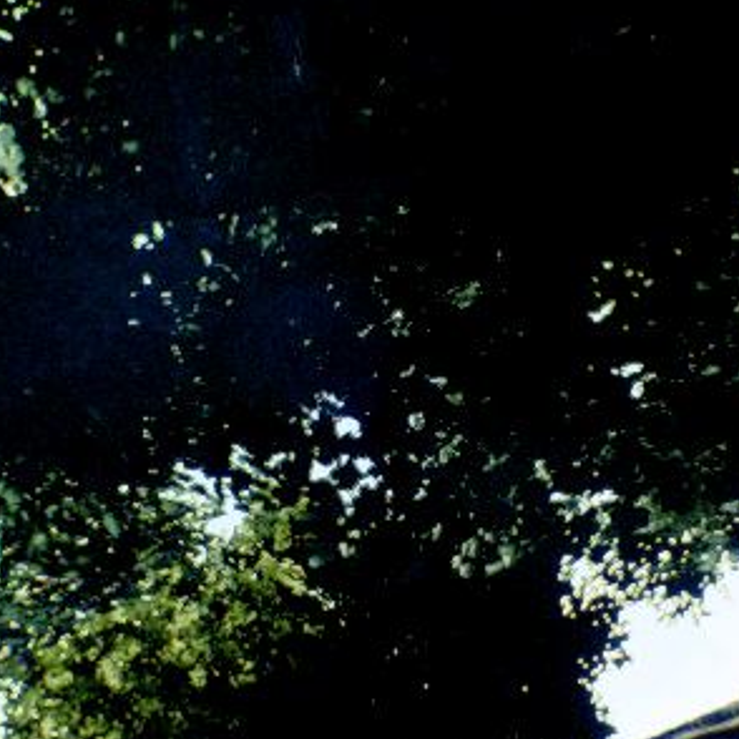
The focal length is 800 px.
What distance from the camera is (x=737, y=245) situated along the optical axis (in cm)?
1419

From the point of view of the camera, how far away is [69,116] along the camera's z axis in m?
8.41

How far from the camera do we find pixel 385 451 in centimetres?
639

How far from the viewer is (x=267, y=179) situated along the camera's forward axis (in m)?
9.74

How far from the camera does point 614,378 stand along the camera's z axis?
593 centimetres

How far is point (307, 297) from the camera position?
416 inches

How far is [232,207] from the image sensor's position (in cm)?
931

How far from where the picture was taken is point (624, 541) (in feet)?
115

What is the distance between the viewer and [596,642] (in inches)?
1394

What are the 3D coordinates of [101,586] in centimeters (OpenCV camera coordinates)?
(-345, 284, 1049)

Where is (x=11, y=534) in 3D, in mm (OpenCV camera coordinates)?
(-3732, 1745, 8545)

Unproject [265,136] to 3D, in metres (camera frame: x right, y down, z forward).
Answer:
(-1.15, -2.59, 9.31)
